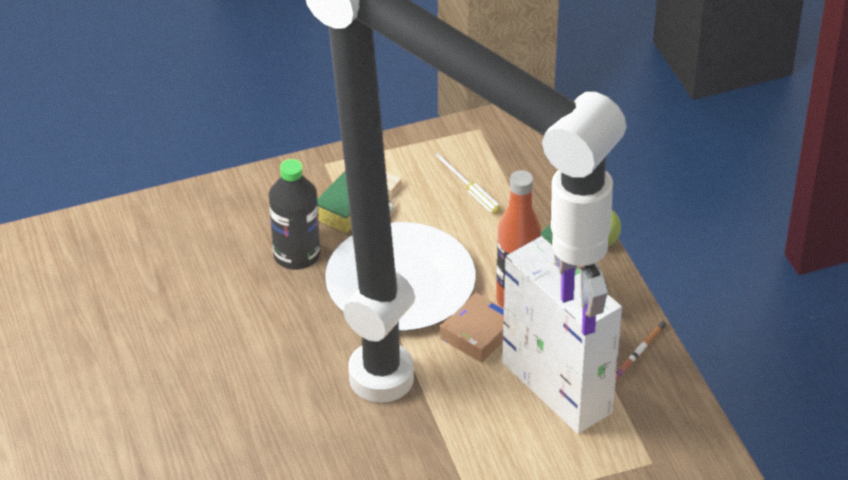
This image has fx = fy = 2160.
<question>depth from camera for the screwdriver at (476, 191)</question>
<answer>10.5 feet</answer>
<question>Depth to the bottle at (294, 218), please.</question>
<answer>9.9 feet</answer>
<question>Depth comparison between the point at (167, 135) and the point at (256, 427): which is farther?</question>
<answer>The point at (167, 135)</answer>
